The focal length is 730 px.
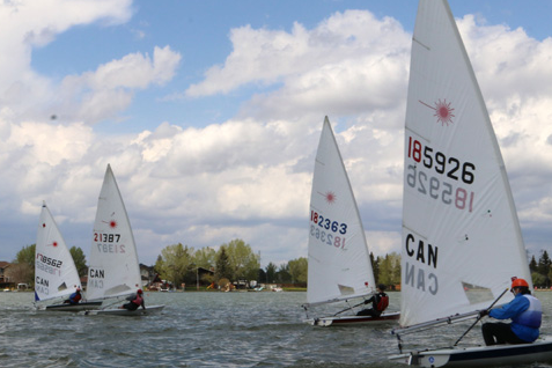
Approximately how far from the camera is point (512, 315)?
13.5 m

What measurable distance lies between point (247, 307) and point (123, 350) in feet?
117

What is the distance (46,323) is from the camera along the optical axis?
30617 millimetres

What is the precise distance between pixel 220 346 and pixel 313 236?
7809 millimetres

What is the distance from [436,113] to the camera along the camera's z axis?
1451cm

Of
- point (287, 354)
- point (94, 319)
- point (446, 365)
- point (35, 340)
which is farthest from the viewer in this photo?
point (94, 319)

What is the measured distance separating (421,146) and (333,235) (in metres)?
12.0

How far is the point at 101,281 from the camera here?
1398 inches

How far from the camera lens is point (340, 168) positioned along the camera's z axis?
26.3m

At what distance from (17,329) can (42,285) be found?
41.7 feet

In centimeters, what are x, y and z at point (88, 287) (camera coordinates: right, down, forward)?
(-943, 521, 3600)

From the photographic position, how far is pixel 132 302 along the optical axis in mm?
34125

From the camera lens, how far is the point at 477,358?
13.5 metres

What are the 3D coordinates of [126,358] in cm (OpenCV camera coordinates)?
(-364, 425, 1741)

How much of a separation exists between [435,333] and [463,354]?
38.1 ft

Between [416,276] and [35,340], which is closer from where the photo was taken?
[416,276]

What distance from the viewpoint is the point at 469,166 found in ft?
46.1

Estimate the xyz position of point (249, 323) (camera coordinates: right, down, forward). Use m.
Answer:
(-1.17, 6.14, 31.80)

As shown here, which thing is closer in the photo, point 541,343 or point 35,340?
point 541,343

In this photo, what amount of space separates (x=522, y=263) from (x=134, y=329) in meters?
17.0

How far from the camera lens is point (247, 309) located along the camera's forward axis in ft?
163

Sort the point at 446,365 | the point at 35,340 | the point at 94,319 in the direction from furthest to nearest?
the point at 94,319 > the point at 35,340 > the point at 446,365

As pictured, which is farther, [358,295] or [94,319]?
[94,319]
